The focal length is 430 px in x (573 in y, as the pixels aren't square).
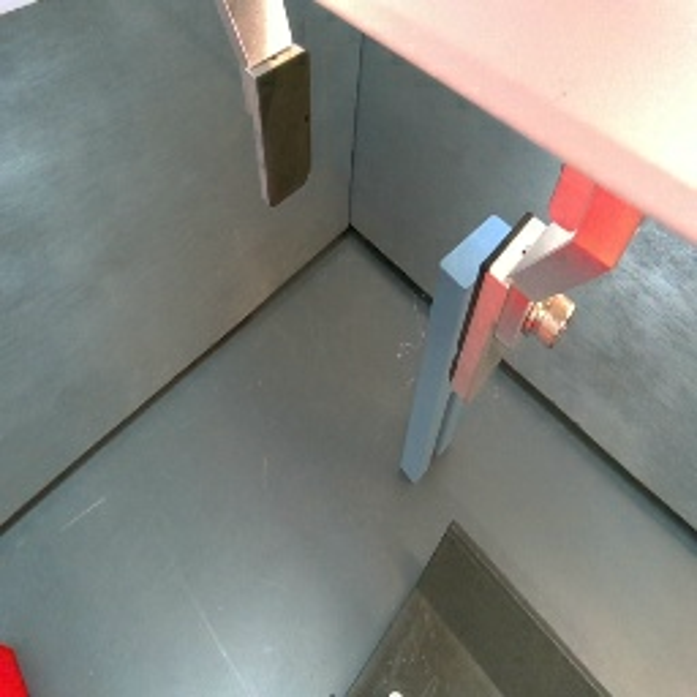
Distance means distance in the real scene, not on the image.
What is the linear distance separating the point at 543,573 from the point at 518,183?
0.214 meters

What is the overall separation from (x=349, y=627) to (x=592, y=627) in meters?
0.147

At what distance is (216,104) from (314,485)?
0.773 feet

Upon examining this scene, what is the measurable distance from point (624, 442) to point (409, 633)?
7.08 inches

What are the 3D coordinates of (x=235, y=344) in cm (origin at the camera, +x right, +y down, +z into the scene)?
(-8.7, -0.4, 35.5)

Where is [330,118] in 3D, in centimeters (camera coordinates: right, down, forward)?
(-0.9, -16.2, 39.4)

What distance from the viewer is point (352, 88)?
0.404 metres

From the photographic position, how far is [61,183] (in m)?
0.287

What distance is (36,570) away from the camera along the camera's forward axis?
0.891 ft

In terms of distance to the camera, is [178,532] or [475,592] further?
[178,532]

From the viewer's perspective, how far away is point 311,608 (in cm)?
26.2

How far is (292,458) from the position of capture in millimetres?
308

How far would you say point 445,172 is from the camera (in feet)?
1.187

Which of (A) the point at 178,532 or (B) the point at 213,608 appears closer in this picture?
(B) the point at 213,608

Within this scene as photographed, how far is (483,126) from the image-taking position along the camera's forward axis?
0.345 meters

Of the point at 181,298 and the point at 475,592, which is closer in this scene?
the point at 475,592

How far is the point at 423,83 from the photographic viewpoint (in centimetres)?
36.9

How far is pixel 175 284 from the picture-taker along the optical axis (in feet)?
1.078

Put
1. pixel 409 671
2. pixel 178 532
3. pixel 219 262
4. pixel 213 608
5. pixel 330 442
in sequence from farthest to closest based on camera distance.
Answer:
pixel 219 262 → pixel 330 442 → pixel 178 532 → pixel 213 608 → pixel 409 671

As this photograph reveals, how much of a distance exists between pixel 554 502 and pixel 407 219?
0.208m

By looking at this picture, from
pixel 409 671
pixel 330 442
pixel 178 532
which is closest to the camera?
pixel 409 671

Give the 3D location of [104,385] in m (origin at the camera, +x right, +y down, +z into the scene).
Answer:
(-0.170, 0.018, 0.306)

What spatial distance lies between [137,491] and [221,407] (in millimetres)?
73
